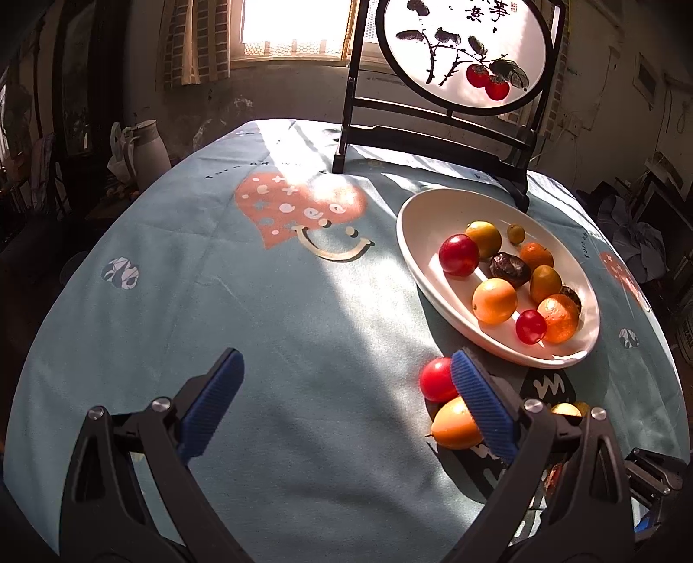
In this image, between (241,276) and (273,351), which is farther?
(241,276)

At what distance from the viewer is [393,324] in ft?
0.66

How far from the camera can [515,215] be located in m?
0.31

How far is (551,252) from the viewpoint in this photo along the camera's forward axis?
0.926 feet

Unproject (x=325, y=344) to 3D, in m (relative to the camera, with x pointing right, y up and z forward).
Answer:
(-0.015, -0.049, 0.182)

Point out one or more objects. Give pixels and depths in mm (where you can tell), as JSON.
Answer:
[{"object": "black-framed round screen", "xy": [468, 56]}, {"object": "round worktop", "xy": [269, 328], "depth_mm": 182}, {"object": "coral smiling heart", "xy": [299, 208], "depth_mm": 286}, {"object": "curtained window", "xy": [294, 30]}]

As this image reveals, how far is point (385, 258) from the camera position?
0.26m

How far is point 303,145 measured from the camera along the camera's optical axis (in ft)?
1.47

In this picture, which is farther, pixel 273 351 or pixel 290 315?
pixel 290 315

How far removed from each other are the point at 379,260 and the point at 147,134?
83.3 cm

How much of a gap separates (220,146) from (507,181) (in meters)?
0.56

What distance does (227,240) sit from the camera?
0.767ft

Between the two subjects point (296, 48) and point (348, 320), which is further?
point (296, 48)

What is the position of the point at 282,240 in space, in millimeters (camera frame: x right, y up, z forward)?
(-61, 33, 247)

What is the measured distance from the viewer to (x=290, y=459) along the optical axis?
12.5cm

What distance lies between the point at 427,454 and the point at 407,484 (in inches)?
0.94

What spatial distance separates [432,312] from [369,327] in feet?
0.19

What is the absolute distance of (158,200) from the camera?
0.856 ft
